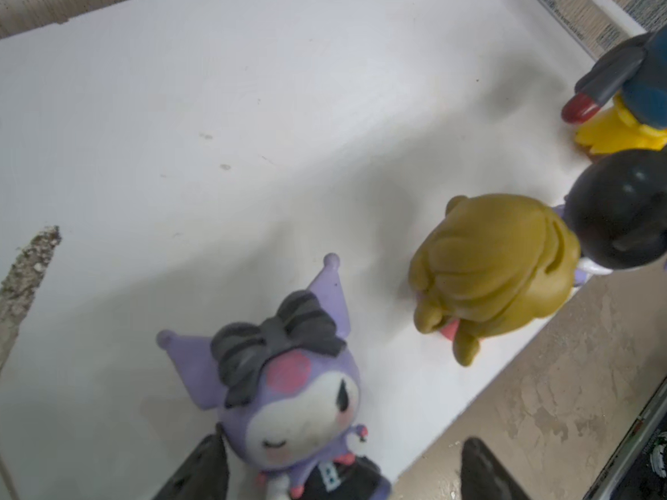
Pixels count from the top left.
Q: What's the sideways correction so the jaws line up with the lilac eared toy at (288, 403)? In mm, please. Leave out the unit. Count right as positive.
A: -11
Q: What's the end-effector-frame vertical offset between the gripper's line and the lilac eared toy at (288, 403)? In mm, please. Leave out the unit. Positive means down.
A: -24
